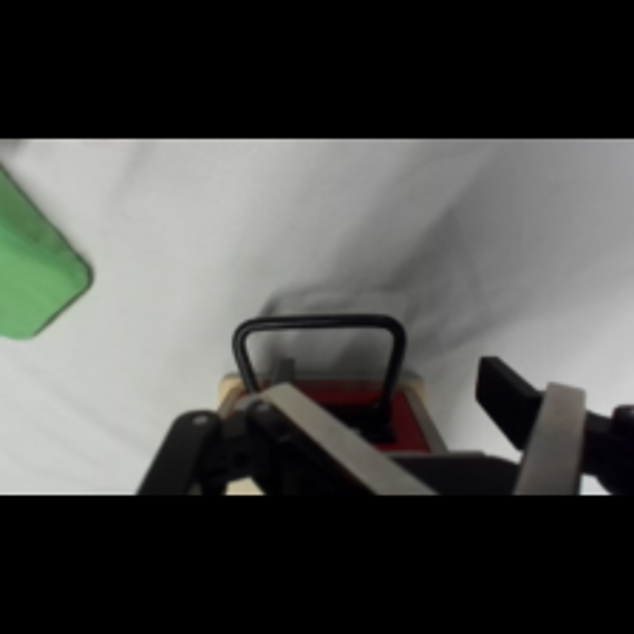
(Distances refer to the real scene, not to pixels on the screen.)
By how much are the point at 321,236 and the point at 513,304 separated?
5.63 inches

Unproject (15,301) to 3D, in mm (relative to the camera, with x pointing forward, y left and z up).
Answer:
(212, 188, 12)

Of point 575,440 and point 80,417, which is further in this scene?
point 80,417

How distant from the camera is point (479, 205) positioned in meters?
0.22

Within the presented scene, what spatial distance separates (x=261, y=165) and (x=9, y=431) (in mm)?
283

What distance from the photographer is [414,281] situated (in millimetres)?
237

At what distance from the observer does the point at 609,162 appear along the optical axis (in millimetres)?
217

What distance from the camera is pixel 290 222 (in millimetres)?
228

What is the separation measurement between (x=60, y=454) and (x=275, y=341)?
0.20 metres

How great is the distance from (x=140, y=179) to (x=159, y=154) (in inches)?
0.83

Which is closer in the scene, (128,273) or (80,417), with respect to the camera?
(128,273)

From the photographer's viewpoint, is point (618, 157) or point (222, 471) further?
point (618, 157)

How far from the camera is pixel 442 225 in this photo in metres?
0.23

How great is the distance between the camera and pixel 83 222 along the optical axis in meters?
0.23

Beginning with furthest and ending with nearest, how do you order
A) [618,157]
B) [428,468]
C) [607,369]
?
[607,369] → [618,157] → [428,468]

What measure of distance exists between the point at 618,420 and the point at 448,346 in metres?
0.15

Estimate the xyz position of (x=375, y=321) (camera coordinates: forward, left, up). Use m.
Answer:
(0.196, -0.033, 0.000)

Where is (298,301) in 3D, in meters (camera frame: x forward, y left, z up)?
(0.241, 0.014, 0.014)

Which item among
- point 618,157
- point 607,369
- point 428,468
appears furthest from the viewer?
point 607,369

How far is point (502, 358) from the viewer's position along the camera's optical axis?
0.25 m

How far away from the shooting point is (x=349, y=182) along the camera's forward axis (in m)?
0.22

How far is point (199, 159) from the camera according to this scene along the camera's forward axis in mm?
219
